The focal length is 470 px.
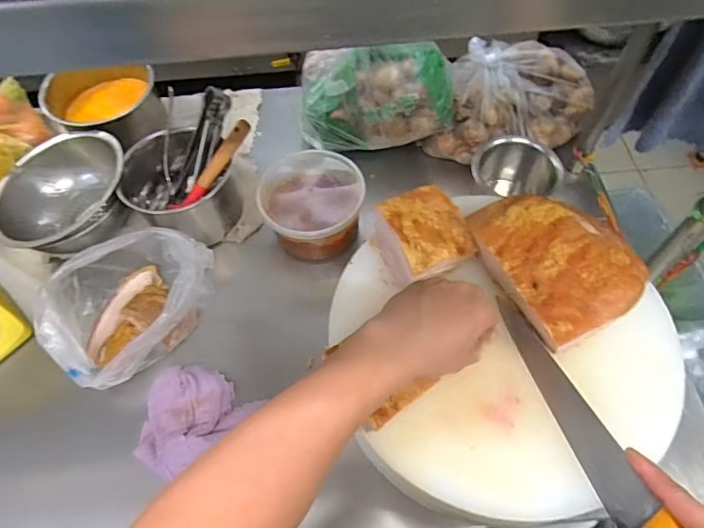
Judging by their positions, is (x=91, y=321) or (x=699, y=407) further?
(x=91, y=321)

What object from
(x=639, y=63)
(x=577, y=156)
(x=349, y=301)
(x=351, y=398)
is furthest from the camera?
(x=577, y=156)

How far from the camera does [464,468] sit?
44.8cm

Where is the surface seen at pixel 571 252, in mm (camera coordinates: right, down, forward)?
(219, -12, 470)

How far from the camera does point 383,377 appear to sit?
347 mm

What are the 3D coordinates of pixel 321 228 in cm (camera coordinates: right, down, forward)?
(-4.2, -4.9, 64.9)

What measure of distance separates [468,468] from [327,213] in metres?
0.366

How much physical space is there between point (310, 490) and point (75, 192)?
0.637 m

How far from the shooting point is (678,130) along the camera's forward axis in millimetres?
681

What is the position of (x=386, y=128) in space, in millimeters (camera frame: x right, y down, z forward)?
(51, -200, 696)

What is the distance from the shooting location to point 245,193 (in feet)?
2.451

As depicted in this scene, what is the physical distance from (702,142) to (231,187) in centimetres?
66.9

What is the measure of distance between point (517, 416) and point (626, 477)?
9.9 centimetres

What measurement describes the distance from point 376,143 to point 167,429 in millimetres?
484

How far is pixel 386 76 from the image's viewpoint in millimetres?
667

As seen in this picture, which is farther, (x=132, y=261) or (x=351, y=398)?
(x=132, y=261)

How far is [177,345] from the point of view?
2.040 feet

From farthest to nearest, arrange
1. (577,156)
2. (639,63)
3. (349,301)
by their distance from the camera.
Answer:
(577,156) > (639,63) > (349,301)

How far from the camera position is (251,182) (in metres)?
0.762

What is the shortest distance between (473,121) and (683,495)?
527mm

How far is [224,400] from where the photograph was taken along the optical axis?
1.893ft

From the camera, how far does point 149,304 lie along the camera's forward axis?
24.84 inches

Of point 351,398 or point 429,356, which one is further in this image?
point 429,356
